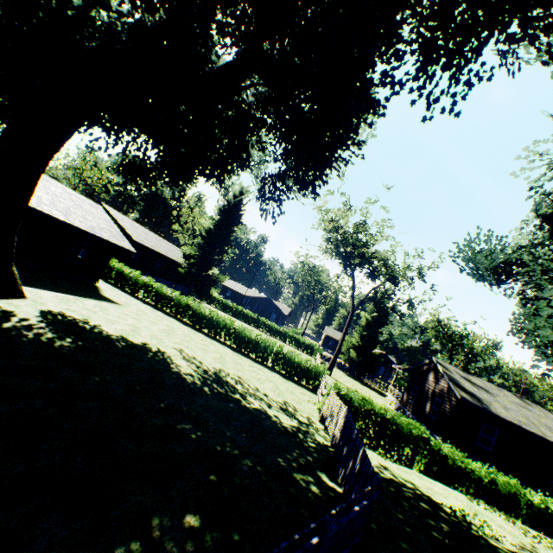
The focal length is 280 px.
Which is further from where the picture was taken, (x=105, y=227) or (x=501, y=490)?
(x=105, y=227)

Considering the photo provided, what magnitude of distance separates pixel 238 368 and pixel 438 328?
59.4m

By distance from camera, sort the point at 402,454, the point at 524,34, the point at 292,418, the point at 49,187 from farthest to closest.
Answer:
the point at 49,187
the point at 402,454
the point at 292,418
the point at 524,34

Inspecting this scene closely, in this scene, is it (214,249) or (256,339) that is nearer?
(256,339)

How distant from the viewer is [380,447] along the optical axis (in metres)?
13.8

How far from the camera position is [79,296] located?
53.2 ft

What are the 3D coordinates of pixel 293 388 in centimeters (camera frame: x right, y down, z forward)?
(116, 771, 1905)

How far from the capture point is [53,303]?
13094 mm

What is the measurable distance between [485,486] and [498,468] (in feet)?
32.0

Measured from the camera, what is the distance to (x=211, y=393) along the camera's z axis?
11570mm

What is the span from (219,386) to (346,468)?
23.7ft

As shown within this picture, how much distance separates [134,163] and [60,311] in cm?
932

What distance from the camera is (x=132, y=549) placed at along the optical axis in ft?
11.4

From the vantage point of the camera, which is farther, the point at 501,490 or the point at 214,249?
the point at 214,249

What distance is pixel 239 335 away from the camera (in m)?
22.8

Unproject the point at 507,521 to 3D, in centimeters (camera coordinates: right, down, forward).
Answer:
(765, 811, 916)

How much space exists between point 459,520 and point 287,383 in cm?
1291

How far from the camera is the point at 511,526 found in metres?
8.72

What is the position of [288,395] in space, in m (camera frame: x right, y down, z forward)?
(0.71, 7.20, 16.77)

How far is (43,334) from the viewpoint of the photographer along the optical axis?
31.8 feet

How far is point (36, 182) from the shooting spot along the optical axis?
11.2 meters

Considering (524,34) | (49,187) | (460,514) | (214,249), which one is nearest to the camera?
(524,34)

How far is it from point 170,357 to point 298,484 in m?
9.29
